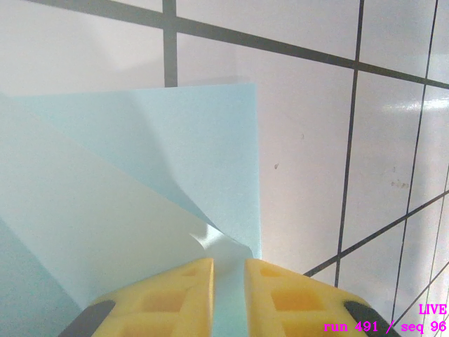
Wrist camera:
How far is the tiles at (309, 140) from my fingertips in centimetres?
6.3
